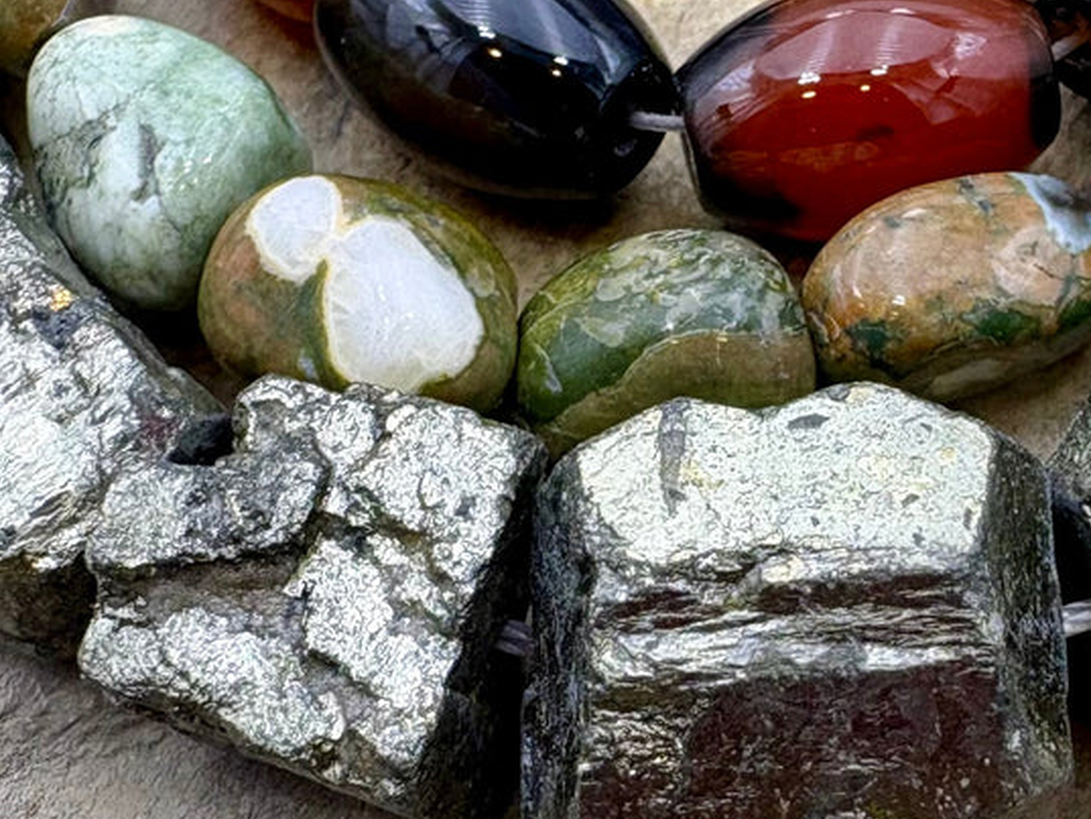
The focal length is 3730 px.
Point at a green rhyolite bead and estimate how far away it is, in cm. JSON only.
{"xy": [362, 291], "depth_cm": 15.4}
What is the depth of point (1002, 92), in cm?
16.2
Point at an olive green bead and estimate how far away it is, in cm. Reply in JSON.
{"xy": [659, 334], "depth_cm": 15.5}
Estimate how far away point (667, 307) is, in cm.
15.5
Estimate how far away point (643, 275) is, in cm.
15.6
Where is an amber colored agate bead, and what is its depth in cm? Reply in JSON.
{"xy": [864, 96], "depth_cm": 16.0}
